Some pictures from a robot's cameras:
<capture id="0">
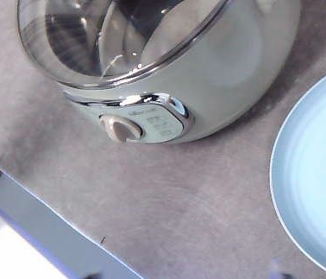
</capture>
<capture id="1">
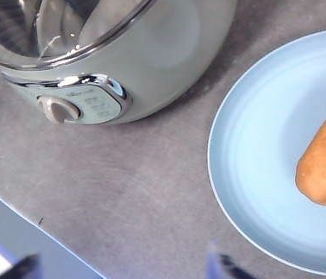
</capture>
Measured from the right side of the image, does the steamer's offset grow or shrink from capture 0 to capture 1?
Grow

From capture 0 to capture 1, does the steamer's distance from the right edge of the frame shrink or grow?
Grow

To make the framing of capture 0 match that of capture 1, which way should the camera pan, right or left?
Right

